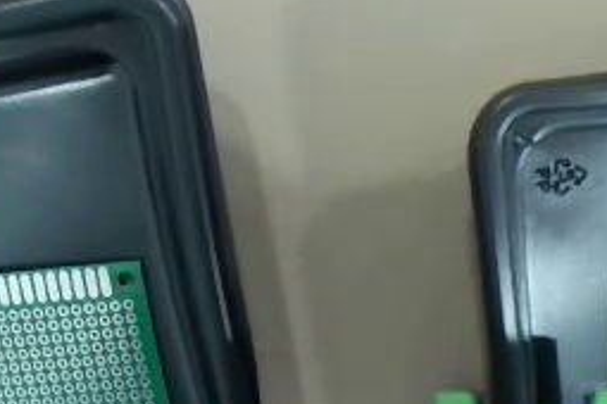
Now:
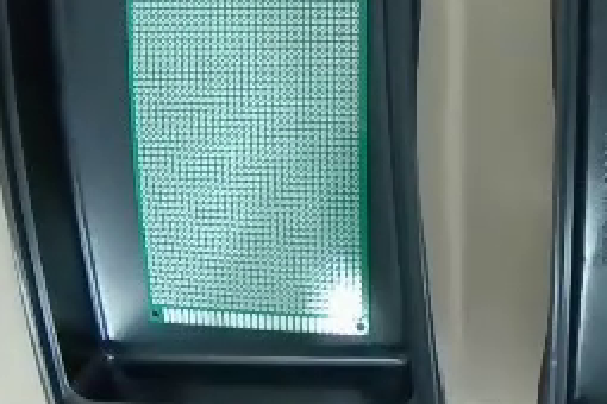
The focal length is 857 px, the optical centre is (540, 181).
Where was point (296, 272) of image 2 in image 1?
out of view
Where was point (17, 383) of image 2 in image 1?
out of view
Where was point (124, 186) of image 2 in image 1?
out of view
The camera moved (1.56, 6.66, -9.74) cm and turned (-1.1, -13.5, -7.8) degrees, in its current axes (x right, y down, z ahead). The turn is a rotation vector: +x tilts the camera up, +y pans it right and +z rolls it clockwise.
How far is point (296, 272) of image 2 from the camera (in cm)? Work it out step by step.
Same point in image 1: out of view, so can't triangulate
Depth ~ 27.5 cm
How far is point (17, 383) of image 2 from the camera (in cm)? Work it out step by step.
Same point in image 1: out of view, so can't triangulate
Depth ~ 28.8 cm
